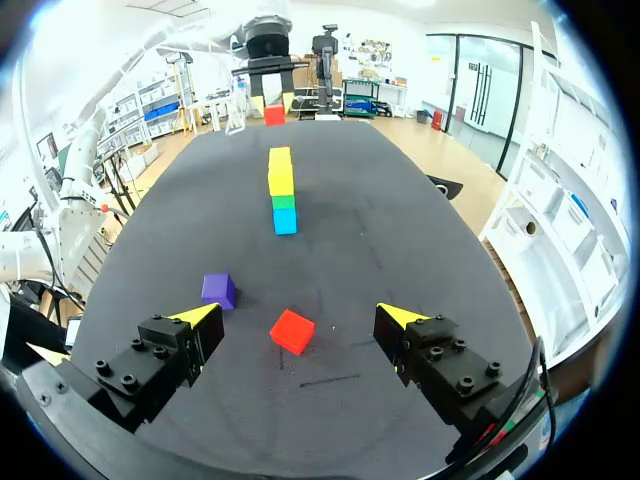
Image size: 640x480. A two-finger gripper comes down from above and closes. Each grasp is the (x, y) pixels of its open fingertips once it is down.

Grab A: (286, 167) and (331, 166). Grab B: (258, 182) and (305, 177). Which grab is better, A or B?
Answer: B

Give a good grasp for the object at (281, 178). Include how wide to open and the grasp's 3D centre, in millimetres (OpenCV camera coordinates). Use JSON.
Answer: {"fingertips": [[263, 182], [300, 179]], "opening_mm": 51, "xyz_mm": [-35, -73, 290]}

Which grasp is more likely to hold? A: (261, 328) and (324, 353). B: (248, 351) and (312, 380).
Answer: A

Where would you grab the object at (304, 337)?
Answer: [[271, 324], [317, 349]]

